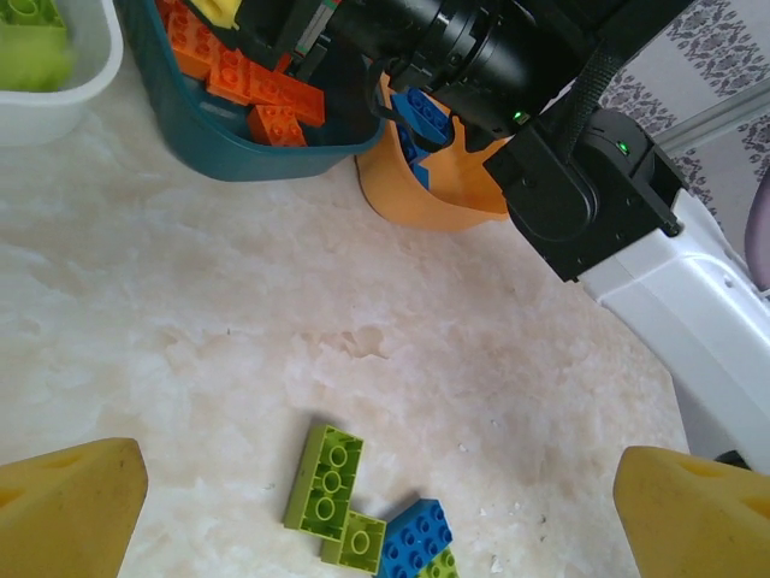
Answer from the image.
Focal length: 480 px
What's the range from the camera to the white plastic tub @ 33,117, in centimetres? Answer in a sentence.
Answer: Along the camera's viewing axis, the white plastic tub @ 33,117 is 22.6 centimetres out.
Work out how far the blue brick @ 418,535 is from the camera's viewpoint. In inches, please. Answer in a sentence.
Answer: The camera is separated from the blue brick @ 418,535 by 12.9 inches.
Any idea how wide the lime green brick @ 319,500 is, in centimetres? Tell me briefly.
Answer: The lime green brick @ 319,500 is roughly 3.7 centimetres across.
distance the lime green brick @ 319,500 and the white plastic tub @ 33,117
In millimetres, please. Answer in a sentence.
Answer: The segment joining the lime green brick @ 319,500 and the white plastic tub @ 33,117 has a length of 256 millimetres.
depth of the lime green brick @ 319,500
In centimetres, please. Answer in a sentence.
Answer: The lime green brick @ 319,500 appears at a camera distance of 28.7 centimetres.
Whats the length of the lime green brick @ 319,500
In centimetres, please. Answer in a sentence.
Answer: In the real world, the longest dimension of the lime green brick @ 319,500 is about 6.3 centimetres.
